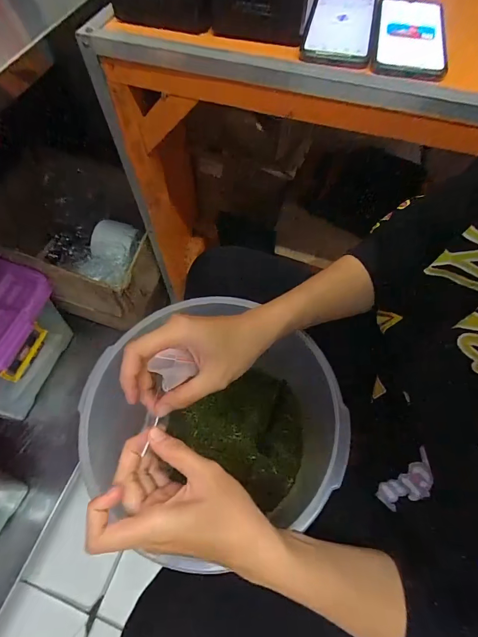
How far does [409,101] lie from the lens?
363mm

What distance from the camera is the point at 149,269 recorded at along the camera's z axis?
2.901 feet

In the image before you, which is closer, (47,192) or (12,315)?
(12,315)

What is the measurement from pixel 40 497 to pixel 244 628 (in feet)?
2.35

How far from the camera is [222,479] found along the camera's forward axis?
26.1cm

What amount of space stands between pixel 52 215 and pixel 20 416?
565 millimetres

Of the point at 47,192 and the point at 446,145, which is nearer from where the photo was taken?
the point at 446,145

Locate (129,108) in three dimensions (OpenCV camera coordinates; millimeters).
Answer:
(-164, -314, 495)

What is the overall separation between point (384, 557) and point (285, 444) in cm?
19.0

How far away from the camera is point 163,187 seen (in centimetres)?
66.1

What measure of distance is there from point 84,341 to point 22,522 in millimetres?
463

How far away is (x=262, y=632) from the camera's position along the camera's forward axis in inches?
14.46

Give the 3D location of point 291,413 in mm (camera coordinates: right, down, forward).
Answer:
(75, 136, 499)

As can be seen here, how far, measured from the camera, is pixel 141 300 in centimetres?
92.3

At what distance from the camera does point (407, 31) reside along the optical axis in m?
0.41

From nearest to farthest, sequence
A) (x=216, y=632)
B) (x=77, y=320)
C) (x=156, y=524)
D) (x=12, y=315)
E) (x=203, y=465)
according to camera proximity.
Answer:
(x=156, y=524) < (x=203, y=465) < (x=216, y=632) < (x=12, y=315) < (x=77, y=320)

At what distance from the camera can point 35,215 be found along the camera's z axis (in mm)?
947

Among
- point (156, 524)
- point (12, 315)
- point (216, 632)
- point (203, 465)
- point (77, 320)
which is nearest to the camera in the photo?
point (156, 524)

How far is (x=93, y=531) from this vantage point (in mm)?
226

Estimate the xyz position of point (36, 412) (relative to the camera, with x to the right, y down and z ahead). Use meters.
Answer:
(-0.555, 0.255, 0.930)

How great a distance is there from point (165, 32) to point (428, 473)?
23.09 inches

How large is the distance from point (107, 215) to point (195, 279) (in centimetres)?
37.7

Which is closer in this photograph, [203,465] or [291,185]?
[203,465]
